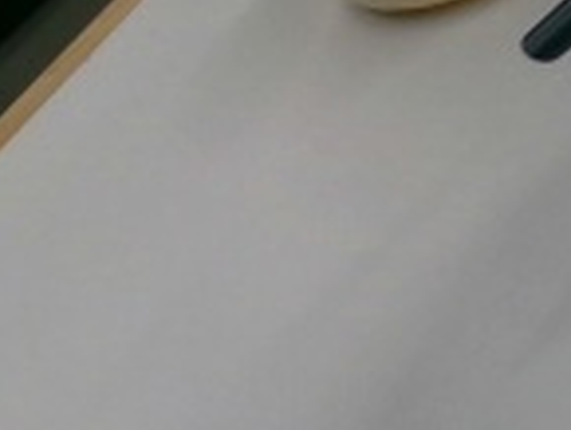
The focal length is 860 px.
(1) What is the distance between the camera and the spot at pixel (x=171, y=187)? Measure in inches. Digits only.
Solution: 11.7
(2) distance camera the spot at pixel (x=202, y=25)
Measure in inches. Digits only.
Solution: 14.9
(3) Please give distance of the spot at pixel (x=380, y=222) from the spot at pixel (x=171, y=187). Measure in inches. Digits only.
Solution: 3.9
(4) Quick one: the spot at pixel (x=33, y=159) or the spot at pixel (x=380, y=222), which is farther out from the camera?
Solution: spot at pixel (x=33, y=159)
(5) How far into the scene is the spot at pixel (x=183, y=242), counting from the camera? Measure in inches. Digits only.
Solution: 10.6
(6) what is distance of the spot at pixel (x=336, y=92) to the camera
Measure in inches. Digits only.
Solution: 11.0
